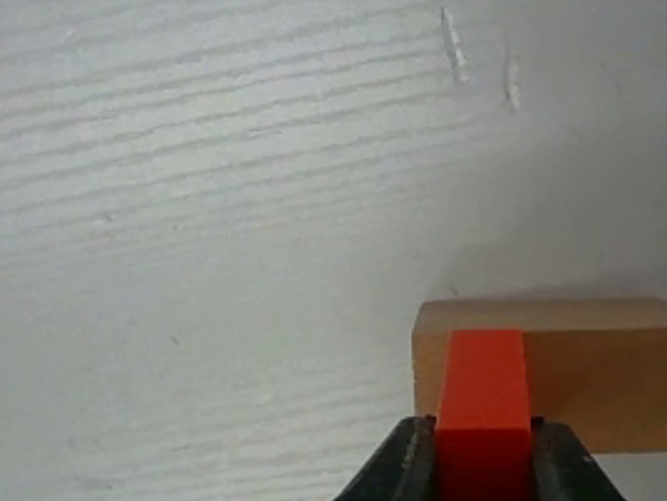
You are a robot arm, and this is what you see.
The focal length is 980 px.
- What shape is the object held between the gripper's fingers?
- A rectangular block
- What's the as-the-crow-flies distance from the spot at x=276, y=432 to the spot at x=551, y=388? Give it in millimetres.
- 64 millimetres
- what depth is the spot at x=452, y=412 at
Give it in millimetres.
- 136 millimetres
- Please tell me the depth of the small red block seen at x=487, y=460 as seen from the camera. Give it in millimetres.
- 129 millimetres
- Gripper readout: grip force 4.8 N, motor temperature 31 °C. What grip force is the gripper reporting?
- The gripper is reporting a grip force of 4.8 N.
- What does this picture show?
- A dark-fingered gripper is holding a red block over or beside a brown block on a pale, streaked surface.
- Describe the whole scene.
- A gripper with dark fingers holds a red rectangular block at the bottom of the view. Just beyond it, a brown, wood-coloured block rests on a pale grey surface. The surface has faint streaky lines and a couple of white scuff marks near the top.
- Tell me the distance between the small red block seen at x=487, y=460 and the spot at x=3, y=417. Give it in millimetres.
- 128 millimetres
